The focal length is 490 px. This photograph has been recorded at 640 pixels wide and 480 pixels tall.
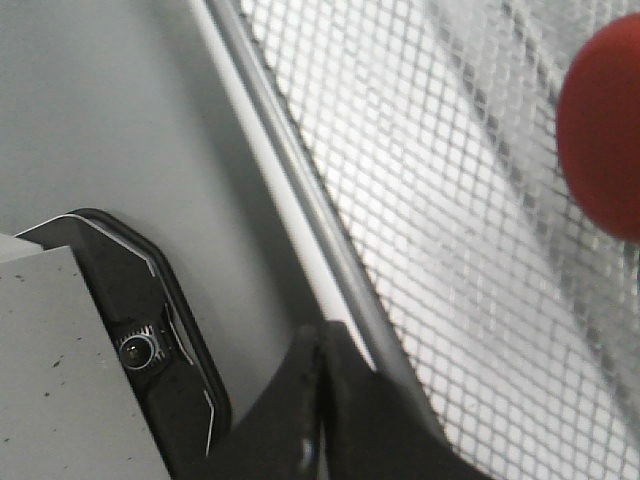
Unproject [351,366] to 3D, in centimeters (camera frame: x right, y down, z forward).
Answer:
(0.6, 2.6, 9.1)

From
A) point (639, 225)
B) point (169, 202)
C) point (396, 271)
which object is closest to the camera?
point (639, 225)

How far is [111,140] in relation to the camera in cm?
92.5

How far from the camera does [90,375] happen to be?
64.3 cm

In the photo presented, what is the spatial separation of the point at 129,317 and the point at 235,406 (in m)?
0.252

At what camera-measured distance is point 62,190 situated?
35.99 inches

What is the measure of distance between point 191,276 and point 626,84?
2.715ft

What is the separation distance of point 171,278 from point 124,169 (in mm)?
226

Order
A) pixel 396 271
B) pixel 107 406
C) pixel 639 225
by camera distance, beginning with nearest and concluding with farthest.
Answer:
pixel 639 225 < pixel 396 271 < pixel 107 406

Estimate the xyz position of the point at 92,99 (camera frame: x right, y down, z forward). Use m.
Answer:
(-0.421, -0.242, 0.931)

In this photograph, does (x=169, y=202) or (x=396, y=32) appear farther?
(x=169, y=202)

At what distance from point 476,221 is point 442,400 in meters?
0.071

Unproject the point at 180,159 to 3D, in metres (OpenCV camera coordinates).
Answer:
(-0.256, -0.129, 0.925)

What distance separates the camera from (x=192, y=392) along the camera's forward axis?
2.613ft

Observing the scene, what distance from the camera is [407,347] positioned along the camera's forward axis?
19.3cm

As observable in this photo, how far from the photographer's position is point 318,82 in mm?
204

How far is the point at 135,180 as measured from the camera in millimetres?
919

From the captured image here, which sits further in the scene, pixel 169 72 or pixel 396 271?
pixel 169 72

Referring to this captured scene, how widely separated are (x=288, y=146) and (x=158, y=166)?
78.0cm

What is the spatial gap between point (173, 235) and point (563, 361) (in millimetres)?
801

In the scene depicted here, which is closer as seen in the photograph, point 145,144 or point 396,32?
point 396,32

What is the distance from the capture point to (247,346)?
0.885 metres

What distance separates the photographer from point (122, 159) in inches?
36.32
